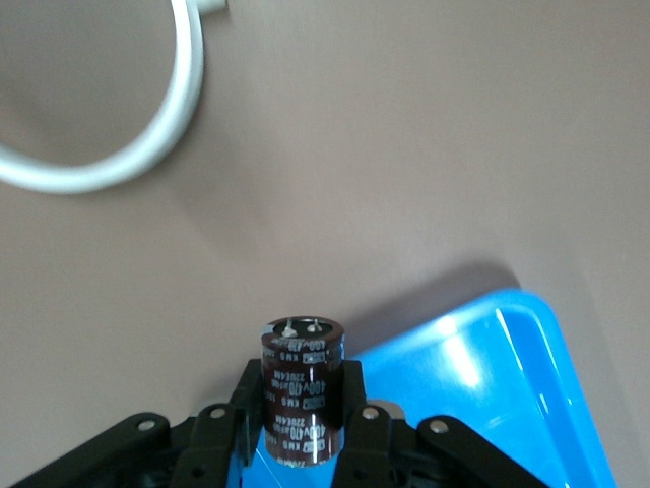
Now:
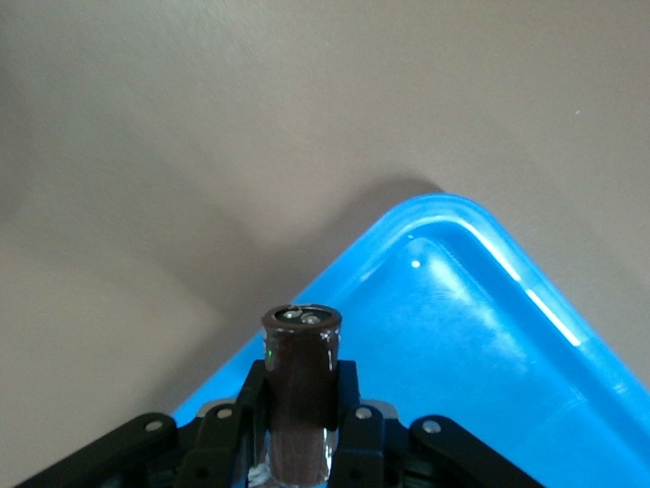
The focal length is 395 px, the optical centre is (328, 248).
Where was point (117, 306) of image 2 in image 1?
[254, 295]
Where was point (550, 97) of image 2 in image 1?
[610, 242]
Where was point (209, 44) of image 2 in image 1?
[401, 130]
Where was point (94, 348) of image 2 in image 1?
[224, 321]
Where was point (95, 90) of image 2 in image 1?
[304, 134]
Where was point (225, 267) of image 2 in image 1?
[348, 291]
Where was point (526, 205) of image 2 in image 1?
[567, 309]
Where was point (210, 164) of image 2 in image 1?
[367, 214]
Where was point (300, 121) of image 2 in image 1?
[442, 205]
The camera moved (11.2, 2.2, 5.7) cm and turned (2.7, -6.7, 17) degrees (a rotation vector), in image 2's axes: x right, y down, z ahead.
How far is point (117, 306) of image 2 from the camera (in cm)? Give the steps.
Same point in image 1: (254, 295)
Lens distortion: small
Without the rotation = (254, 295) rotated by (-2.7, 6.7, -17) degrees = (319, 326)
Parallax in x = 319 - 117 = 202 px
Pixels from centre = 319 - 328 = -9 px
Depth = (focal length * move right - pixels from centre * move ahead) / parallax = (395 * 11.2 - (-9) * 5.7) / 202 = (4424 - (-51.3)) / 202 = 4475.3 / 202 = 22.2 cm
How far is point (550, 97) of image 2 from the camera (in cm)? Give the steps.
Same point in image 1: (610, 242)
Lens distortion: small
Without the rotation = (610, 242) rotated by (-2.7, 6.7, -17) degrees = (671, 164)
Parallax in x = 671 - 550 = 121 px
Pixels from centre = 671 - 328 = 343 px
Depth = (focal length * move right - pixels from centre * move ahead) / parallax = (395 * 11.2 - 343 * 5.7) / 121 = (4424 - 1955.1) / 121 = 2468.9 / 121 = 20.4 cm
